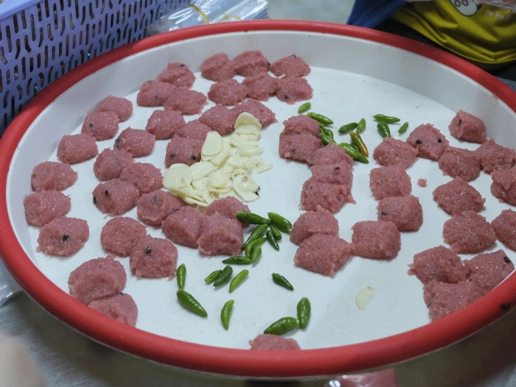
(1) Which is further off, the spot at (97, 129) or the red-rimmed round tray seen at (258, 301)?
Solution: The farther one is the spot at (97, 129).
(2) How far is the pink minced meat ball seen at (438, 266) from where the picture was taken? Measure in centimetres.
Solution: I'd estimate 60.9 centimetres.
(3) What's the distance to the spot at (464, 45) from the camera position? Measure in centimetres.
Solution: Looks like 87.0 centimetres.
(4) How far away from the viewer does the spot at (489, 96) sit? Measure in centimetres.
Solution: Looks like 76.3 centimetres.
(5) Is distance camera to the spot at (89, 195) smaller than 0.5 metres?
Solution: No.
